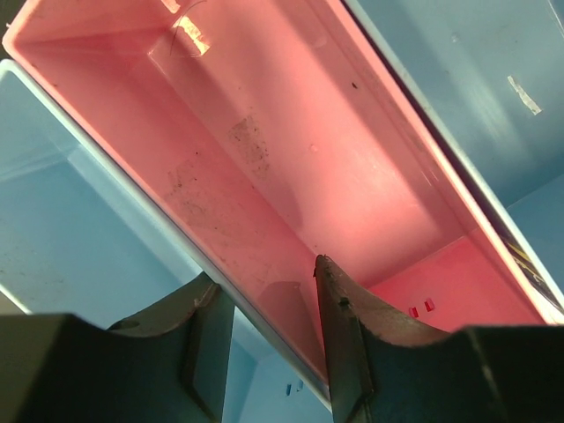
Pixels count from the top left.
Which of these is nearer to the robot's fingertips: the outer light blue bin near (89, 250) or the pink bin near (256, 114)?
the pink bin
